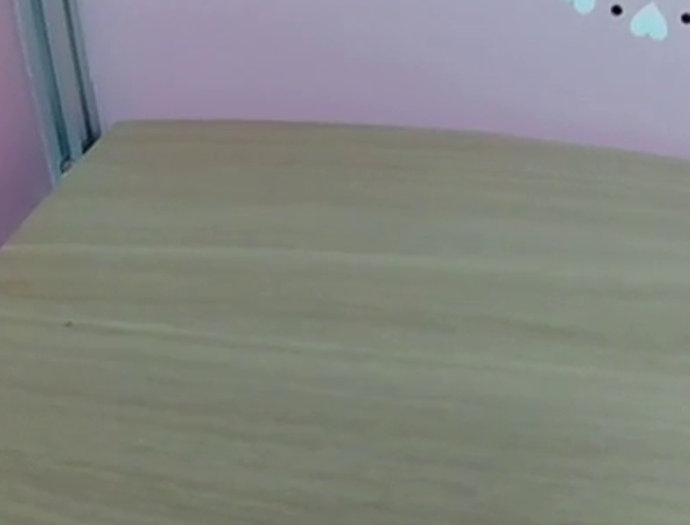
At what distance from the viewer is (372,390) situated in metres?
0.27

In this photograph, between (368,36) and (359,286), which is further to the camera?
(368,36)

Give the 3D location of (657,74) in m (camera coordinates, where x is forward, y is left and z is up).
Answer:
(0.405, -0.186, 0.117)

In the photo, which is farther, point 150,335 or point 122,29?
point 122,29

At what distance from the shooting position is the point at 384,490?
0.756ft

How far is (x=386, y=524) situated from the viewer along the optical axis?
22.0 centimetres

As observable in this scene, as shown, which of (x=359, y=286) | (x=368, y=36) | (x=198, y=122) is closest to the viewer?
(x=359, y=286)

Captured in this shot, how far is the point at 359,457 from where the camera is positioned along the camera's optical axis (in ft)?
0.79

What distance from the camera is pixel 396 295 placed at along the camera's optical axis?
314 mm

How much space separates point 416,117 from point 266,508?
29.3 cm

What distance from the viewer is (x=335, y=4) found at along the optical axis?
42.4cm

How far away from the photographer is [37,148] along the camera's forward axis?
1.555 ft

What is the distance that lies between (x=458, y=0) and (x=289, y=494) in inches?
11.86

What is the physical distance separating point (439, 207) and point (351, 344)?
111 mm

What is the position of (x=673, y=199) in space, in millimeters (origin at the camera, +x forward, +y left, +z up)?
(379, -181, 39)

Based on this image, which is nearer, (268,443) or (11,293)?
(268,443)

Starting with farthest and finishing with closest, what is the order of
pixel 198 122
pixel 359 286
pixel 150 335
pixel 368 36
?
pixel 198 122 → pixel 368 36 → pixel 359 286 → pixel 150 335

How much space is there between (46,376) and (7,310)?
5.6 centimetres

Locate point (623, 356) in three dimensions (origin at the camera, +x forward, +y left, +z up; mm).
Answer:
(278, -111, -35)

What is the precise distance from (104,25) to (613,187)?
33.3 centimetres

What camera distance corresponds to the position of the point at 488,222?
360 millimetres

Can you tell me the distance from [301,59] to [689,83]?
0.24m

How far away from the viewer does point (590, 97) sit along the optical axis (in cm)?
42.3
